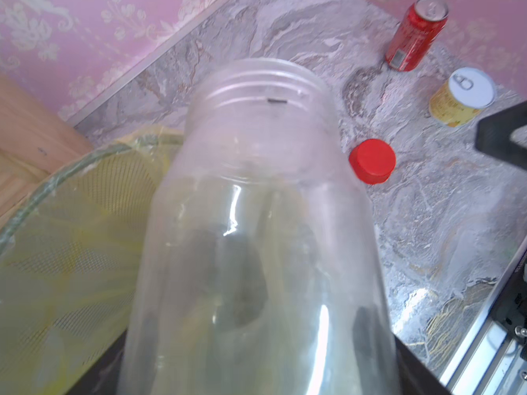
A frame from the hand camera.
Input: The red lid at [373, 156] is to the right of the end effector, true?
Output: yes
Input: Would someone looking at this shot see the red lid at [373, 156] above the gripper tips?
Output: yes
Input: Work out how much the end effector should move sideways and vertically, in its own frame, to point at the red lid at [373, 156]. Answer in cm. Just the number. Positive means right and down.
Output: (19.6, 9.2)
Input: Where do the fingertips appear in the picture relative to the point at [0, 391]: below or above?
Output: above
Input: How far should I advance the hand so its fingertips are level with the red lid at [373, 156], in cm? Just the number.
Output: 34.4
